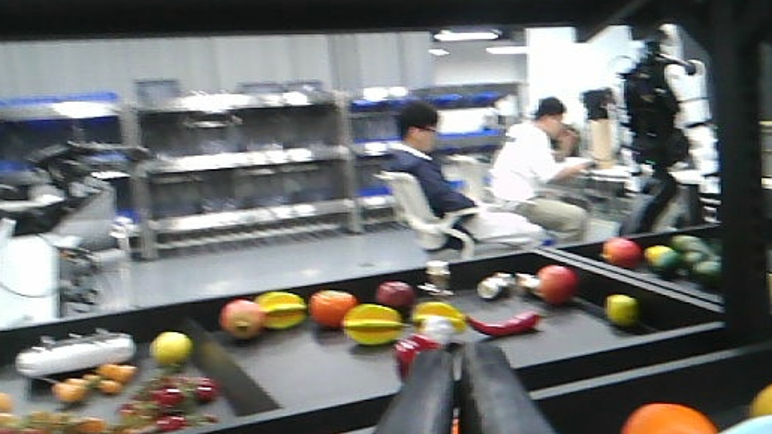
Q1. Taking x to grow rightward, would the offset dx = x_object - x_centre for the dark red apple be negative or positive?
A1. positive

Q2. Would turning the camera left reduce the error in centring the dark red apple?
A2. no

